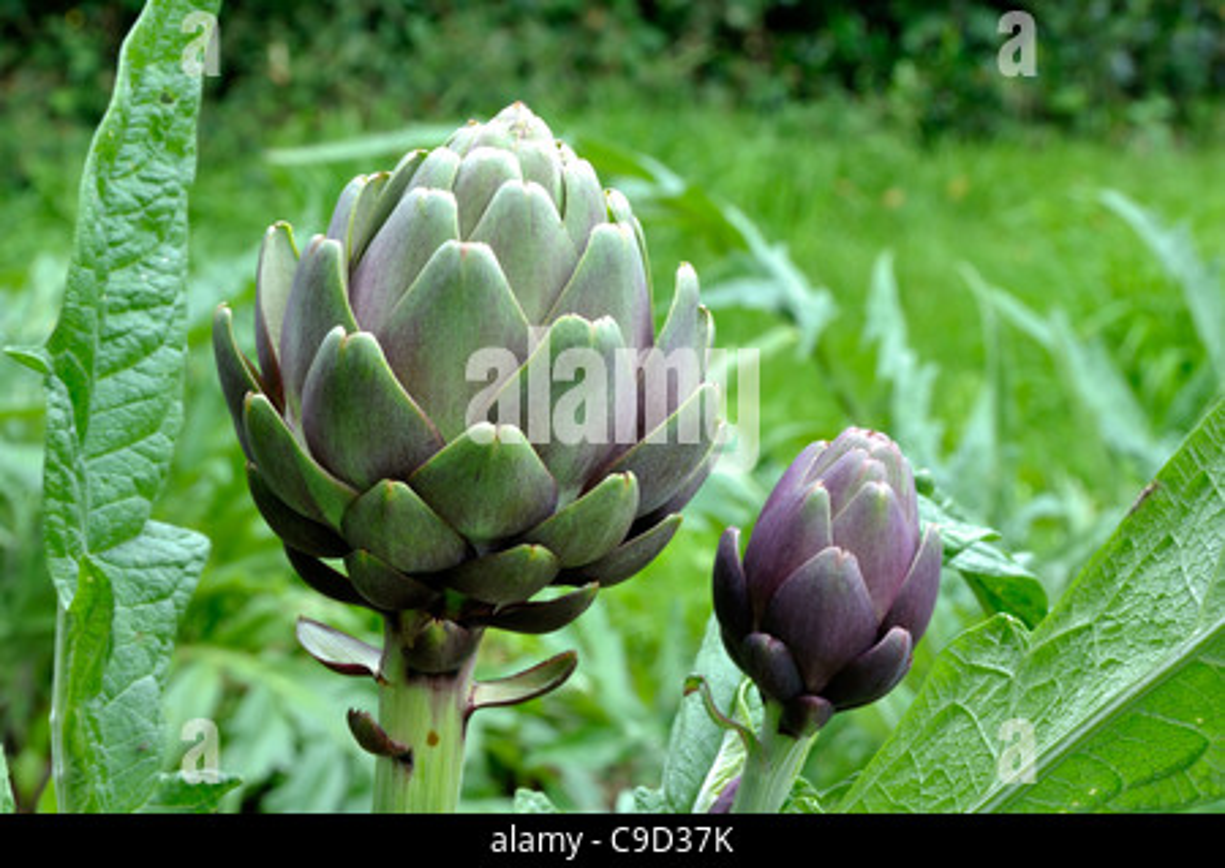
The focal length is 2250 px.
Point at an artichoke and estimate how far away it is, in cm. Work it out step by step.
Pixel: (461, 382)
Edge pixels: (439, 670), (504, 110)
Size in the image = sqrt((504 - 439)^2 + (670 - 110)^2) = 564 px
Actual size ≈ 11.0 cm
Depth = focal length * actual size / size in the image = 2250 * 11.0 / 564 = 43.9 cm
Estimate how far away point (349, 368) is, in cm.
42.9
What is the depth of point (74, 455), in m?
0.498
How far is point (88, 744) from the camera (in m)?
0.491
